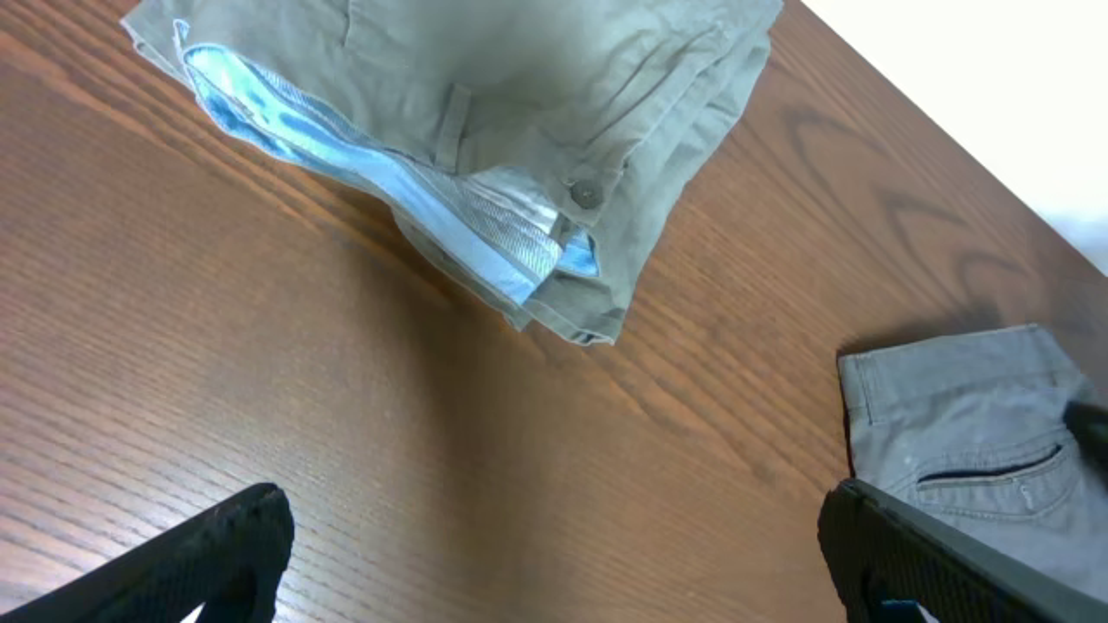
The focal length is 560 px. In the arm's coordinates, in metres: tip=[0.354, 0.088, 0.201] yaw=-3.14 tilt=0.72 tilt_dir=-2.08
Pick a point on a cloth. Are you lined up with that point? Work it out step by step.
Cloth: pixel (525, 118)
Spot straight below the gripper: (393, 434)
Error right in the image ≈ 0.052 m
Error up in the image ≈ 0.165 m
Image right, in the arm's axes = (cos(yaw), sin(yaw)) = (cos(-3.14), sin(-3.14)) = (-1.000, -0.002)
Image up, in the arm's axes = (-sin(yaw), cos(yaw)) = (0.002, -1.000)
Move = error right × image right + error up × image up = 0.052 × (-1.000, -0.002) + 0.165 × (0.002, -1.000) = (-0.052, -0.165) m
Target = tip + move = (0.354, 0.088) + (-0.052, -0.165) = (0.302, -0.077) m
Distance to move = √((-0.052)² + (-0.165)²) = 0.173 m
Lined up (within 0.02 m)? 0.173 ≥ 0.02, so no
